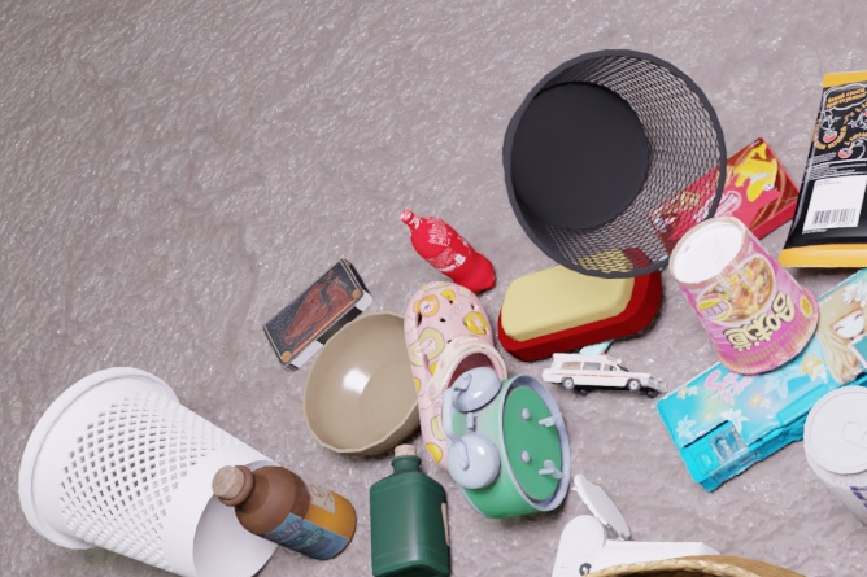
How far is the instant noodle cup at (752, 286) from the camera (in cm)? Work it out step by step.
Opposite edges: (679, 239), (795, 356)
Physical span parallel to the image plane ≈ 13.6 cm
Apparent span = √((795 − 679)² + (356 − 239)²) = 165 px
Focal length ≈ 1190 px
Depth = focal length × physical span ÷ apparent span = 1190 × 13.6 ÷ 165 = 98.1 cm
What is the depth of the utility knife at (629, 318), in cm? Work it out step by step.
Opposite edges: (661, 272), (612, 342)
Physical span parallel to the image plane ≈ 8.1 cm
Apparent span = √((661 − 612)² + (342 − 272)²) = 85 px
Depth = focal length × physical span ÷ apparent span = 1190 × 8.1 ÷ 85 = 113.4 cm
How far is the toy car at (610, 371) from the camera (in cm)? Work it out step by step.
Opposite edges: (541, 376), (661, 381)
Physical span parallel to the image plane ≈ 11.0 cm
Apparent span = √((661 − 541)² + (381 − 376)²) = 120 px
Depth = focal length × physical span ÷ apparent span = 1190 × 11.0 ÷ 120 = 109.1 cm
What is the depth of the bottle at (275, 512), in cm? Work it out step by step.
Opposite edges: (214, 475), (349, 541)
Physical span parallel to the image plane ≈ 14.3 cm
Apparent span = √((349 − 214)² + (541 − 475)²) = 150 px
Depth = focal length × physical span ÷ apparent span = 1190 × 14.3 ÷ 150 = 113.4 cm
